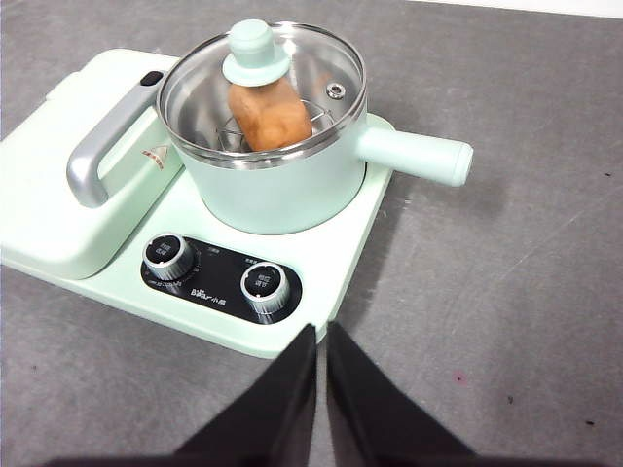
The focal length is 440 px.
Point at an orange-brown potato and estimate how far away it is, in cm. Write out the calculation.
Location: (271, 116)
Endpoints: (238, 122), (299, 101)
Size in the image = sqrt((299 - 238)^2 + (122 - 101)^2) = 65 px
Real size: about 5.3 cm
Distance = focal length * real size / size in the image = 440 * 5.3 / 65 = 35.9 cm
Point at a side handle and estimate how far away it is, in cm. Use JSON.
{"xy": [83, 179], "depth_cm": 33.4}
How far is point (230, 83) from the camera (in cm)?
37.8
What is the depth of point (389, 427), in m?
0.07
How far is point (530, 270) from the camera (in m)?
0.38
